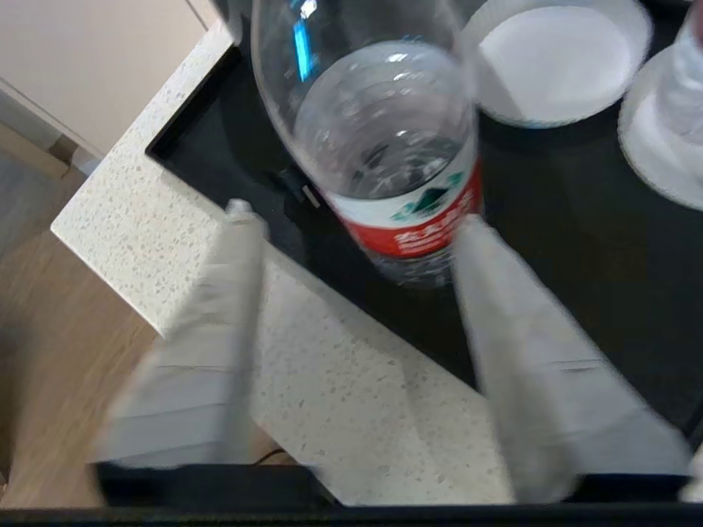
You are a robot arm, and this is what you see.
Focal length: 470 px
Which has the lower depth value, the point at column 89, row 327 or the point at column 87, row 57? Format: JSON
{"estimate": "point at column 87, row 57"}
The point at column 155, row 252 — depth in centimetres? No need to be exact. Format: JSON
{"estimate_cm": 30}
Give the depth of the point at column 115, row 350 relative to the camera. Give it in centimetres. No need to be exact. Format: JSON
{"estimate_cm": 129}
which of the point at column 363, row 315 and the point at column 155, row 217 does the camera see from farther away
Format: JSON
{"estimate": "point at column 155, row 217"}
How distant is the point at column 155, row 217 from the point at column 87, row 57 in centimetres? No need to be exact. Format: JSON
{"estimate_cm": 109}
